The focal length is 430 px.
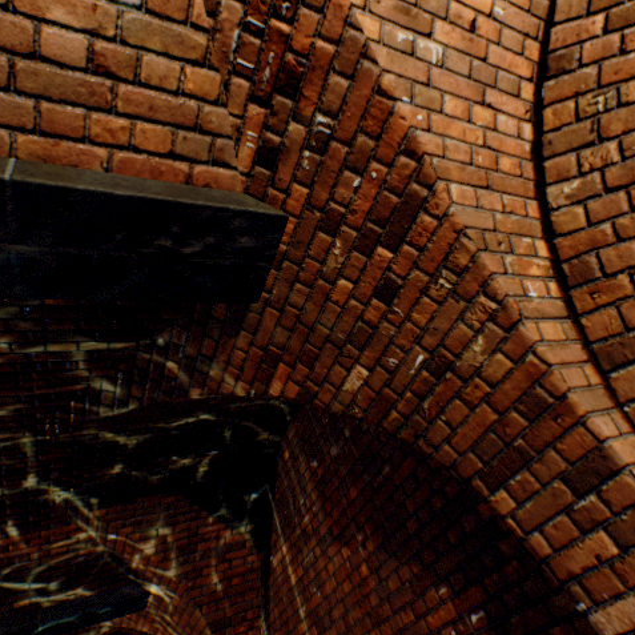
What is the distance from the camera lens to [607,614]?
1574 millimetres

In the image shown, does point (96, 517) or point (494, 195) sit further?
point (96, 517)

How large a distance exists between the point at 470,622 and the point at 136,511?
3.16m

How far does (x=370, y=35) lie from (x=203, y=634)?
5.80 m

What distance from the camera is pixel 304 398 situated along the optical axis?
2516 millimetres

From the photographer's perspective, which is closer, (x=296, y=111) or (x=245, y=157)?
(x=296, y=111)

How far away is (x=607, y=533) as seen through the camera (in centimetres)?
154

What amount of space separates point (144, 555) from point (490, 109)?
497 cm

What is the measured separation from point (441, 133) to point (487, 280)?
61cm

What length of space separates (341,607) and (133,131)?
3.69m

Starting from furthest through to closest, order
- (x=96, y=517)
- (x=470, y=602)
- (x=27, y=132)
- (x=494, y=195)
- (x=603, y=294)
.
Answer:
1. (x=96, y=517)
2. (x=470, y=602)
3. (x=494, y=195)
4. (x=603, y=294)
5. (x=27, y=132)

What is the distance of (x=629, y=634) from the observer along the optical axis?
1522mm

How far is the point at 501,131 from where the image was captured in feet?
5.96

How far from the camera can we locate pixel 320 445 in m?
3.86

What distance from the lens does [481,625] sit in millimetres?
2351

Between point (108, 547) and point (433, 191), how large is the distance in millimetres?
4783

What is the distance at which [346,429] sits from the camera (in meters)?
3.48

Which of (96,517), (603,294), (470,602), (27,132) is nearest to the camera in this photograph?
(27,132)

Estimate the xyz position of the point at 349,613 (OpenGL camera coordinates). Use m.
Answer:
(0.25, -2.25, -3.45)

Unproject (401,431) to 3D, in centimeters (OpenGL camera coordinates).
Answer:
(42, -56, -219)

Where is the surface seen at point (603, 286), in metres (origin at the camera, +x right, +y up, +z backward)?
(1.11, 0.12, -1.64)

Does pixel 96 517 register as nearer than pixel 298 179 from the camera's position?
No

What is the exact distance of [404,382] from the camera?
2.08 metres
